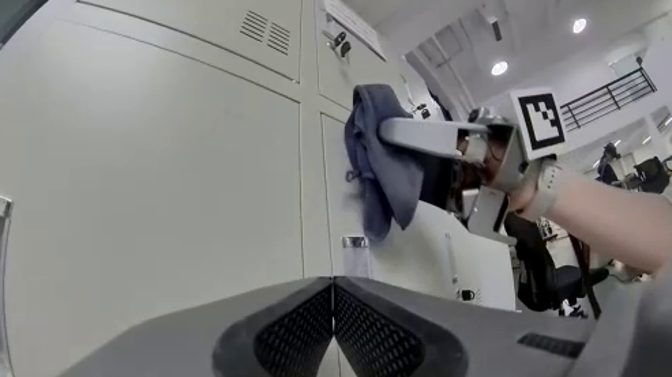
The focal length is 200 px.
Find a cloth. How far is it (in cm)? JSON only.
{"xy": [390, 172], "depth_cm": 20.1}
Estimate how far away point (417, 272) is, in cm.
27.6
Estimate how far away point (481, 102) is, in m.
4.747
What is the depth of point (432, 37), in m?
3.387
